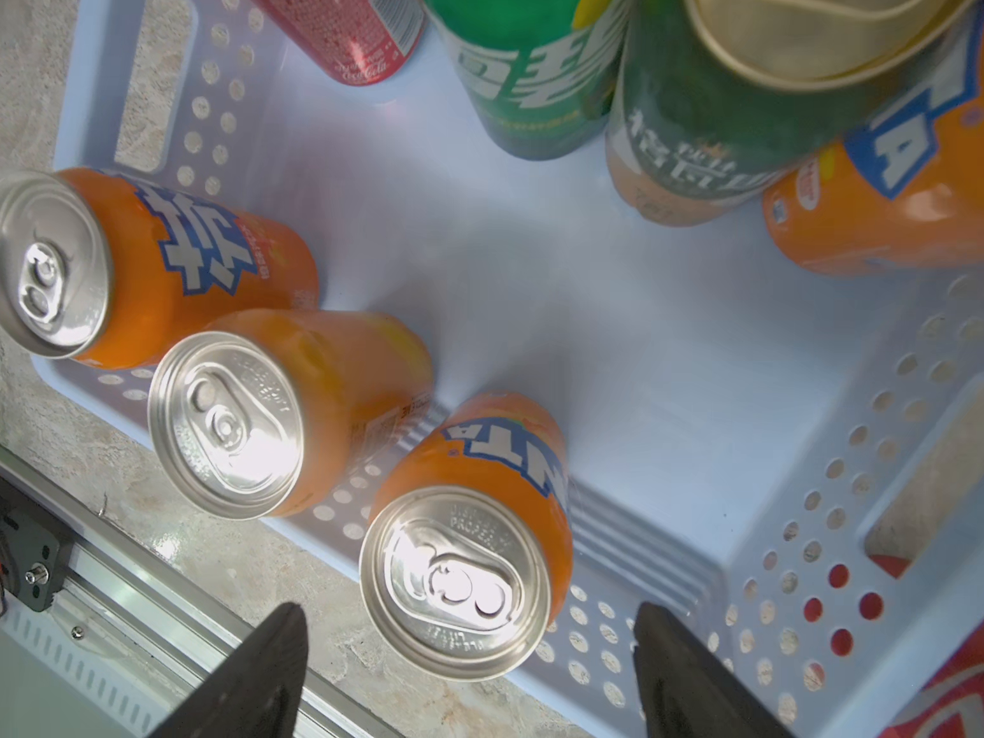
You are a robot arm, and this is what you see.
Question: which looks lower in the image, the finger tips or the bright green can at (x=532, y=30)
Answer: the finger tips

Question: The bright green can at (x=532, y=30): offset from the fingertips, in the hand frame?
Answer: 15 mm right, 112 mm up, 68 mm forward

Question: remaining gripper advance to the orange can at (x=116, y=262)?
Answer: 71 mm

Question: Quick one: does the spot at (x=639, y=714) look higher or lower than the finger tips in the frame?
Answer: lower

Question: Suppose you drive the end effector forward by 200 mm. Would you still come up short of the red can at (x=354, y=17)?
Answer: nope

